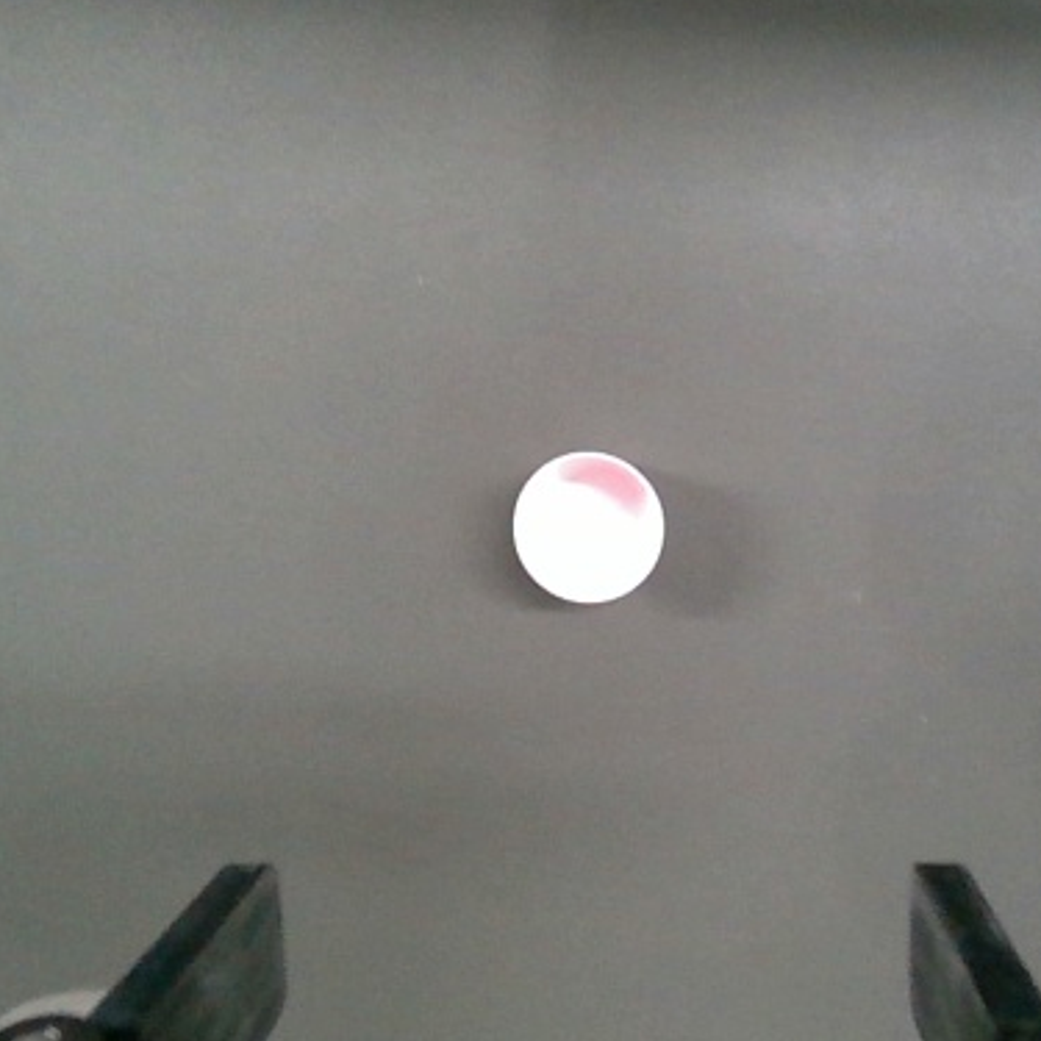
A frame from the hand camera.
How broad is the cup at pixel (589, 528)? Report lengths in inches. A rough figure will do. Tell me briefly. Around 3 inches, I'd say.
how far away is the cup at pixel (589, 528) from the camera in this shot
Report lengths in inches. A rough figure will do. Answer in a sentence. That's 25 inches.
